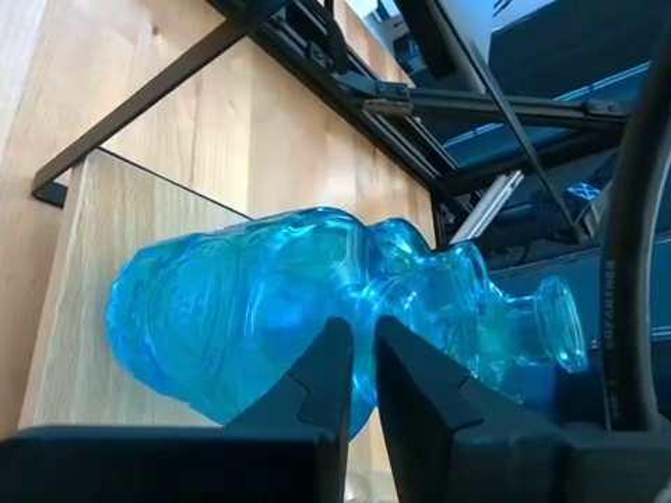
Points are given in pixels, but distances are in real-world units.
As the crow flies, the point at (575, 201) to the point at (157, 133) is 670 mm.
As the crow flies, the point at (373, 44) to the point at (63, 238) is 493 mm.
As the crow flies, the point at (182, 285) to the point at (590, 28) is 2844 mm.
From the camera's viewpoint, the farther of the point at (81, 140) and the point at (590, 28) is the point at (590, 28).
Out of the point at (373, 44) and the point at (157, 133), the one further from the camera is the point at (373, 44).
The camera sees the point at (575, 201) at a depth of 725 mm.
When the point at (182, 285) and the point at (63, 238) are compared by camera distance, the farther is the point at (63, 238).
